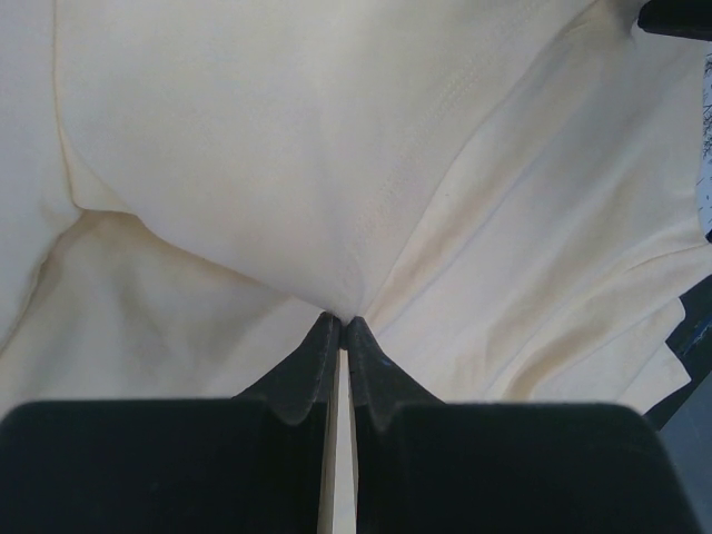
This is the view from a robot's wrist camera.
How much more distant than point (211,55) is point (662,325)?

142 mm

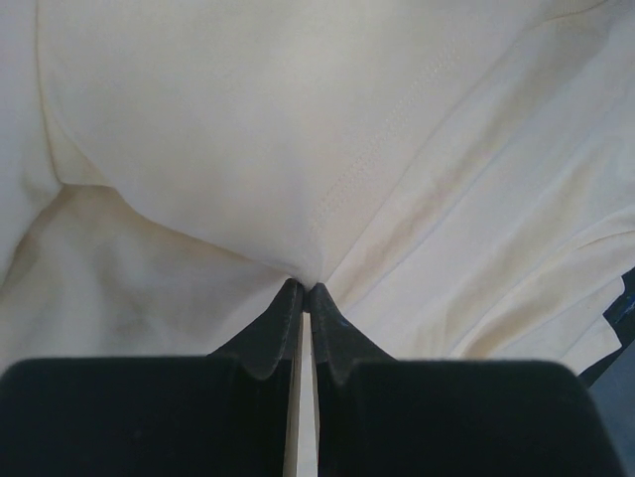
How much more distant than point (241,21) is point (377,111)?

32 mm

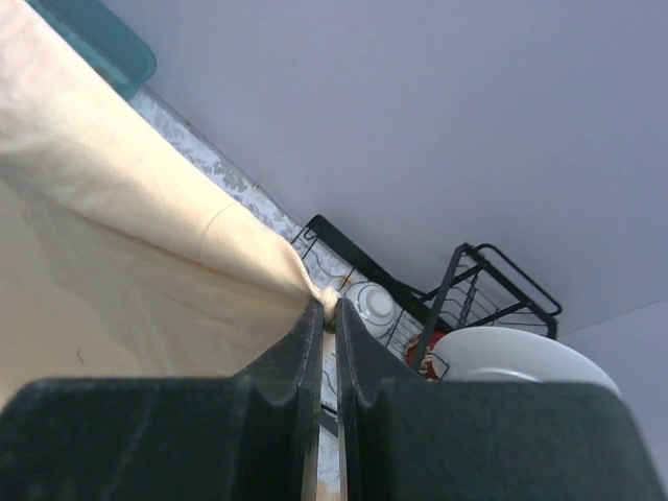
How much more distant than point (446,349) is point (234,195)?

294 mm

